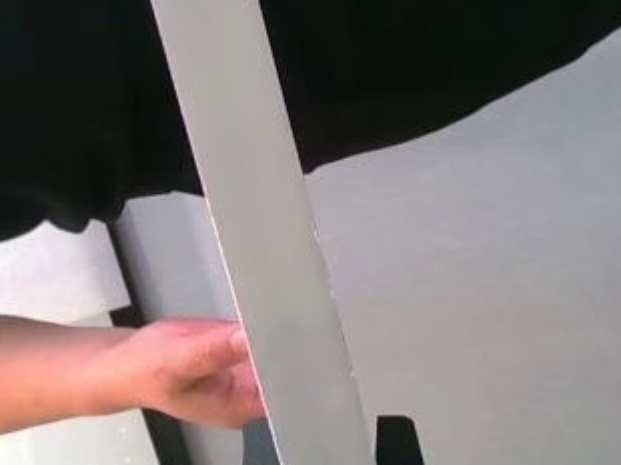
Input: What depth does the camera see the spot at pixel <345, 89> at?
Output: Measured from the camera, the spot at pixel <345, 89> is 63.5 centimetres away.
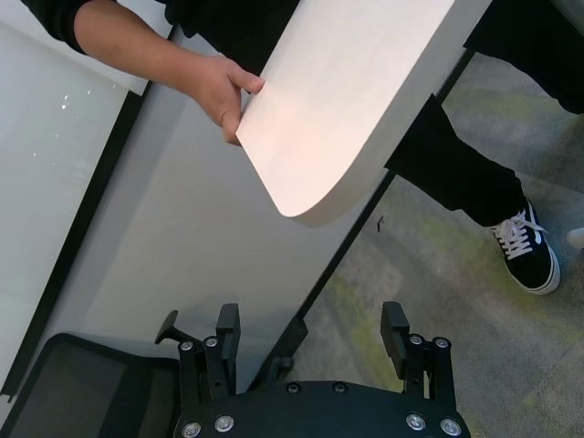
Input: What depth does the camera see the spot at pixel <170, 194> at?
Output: Measured from the camera, the spot at pixel <170, 194> is 147.2 centimetres away.
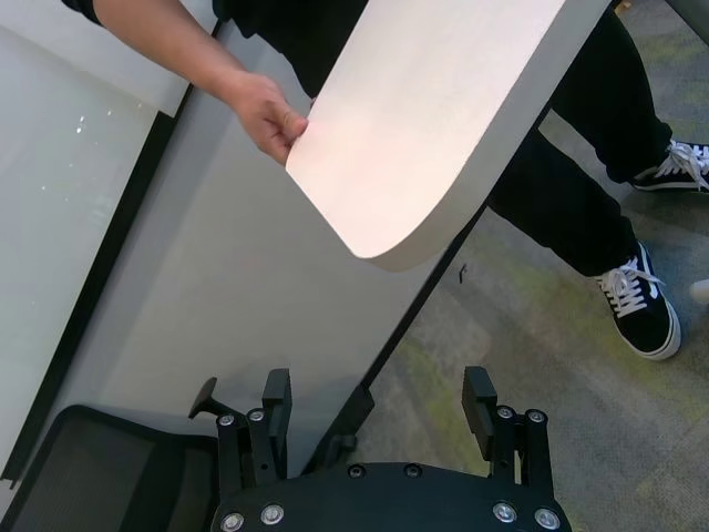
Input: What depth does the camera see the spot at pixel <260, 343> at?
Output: Measured from the camera, the spot at pixel <260, 343> is 169.4 centimetres away.
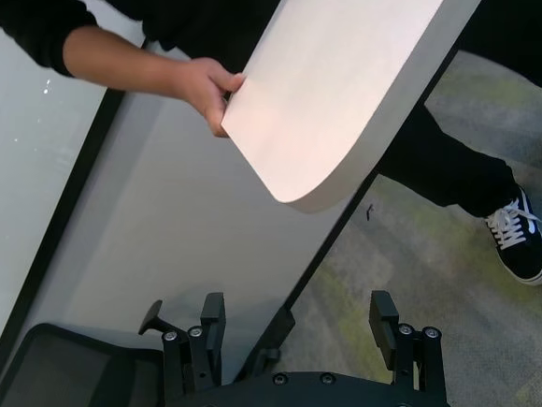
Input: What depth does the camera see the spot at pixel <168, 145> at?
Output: Measured from the camera, the spot at pixel <168, 145> is 143.6 centimetres away.
